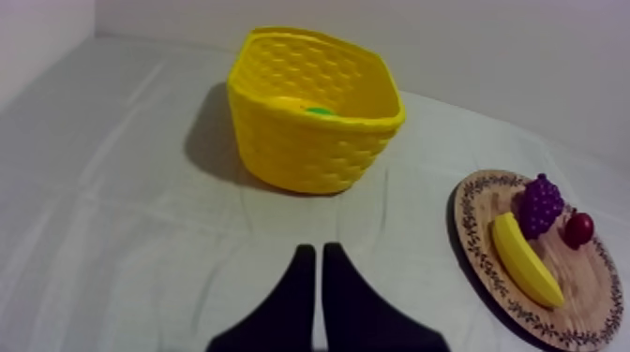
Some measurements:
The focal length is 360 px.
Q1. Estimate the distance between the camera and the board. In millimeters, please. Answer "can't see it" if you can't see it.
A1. 405 millimetres

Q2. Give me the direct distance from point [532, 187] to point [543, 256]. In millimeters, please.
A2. 104 millimetres

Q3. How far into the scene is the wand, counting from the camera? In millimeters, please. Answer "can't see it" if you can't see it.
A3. can't see it

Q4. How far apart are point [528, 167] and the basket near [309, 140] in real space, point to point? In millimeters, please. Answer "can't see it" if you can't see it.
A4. 497 millimetres

